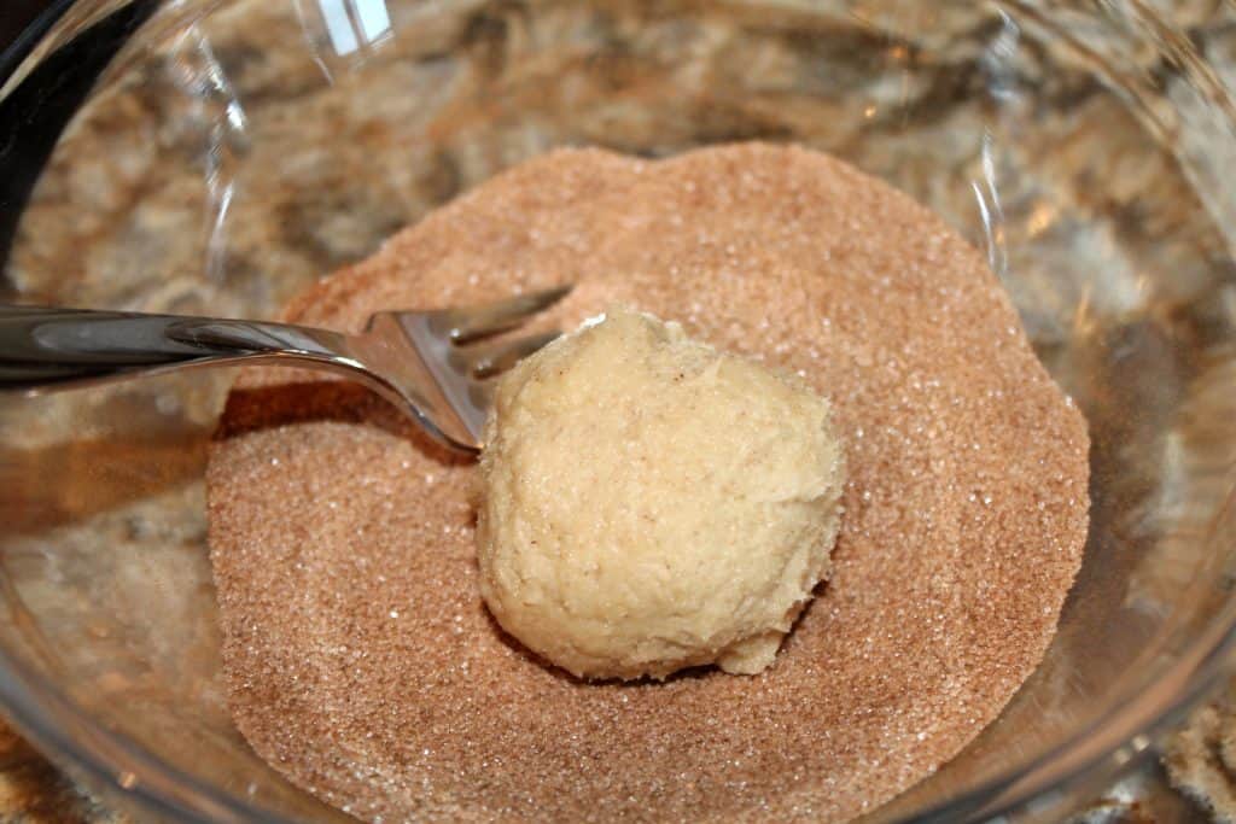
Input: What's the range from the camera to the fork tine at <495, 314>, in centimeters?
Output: Approx. 23.6 centimeters
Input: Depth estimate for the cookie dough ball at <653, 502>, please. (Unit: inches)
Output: Approx. 7.9 inches
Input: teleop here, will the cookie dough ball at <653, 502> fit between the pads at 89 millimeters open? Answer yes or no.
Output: Yes
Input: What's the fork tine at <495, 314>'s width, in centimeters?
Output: Approx. 0.4 centimeters
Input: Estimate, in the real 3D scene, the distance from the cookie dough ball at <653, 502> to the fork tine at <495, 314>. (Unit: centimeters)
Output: Approx. 4.6 centimeters
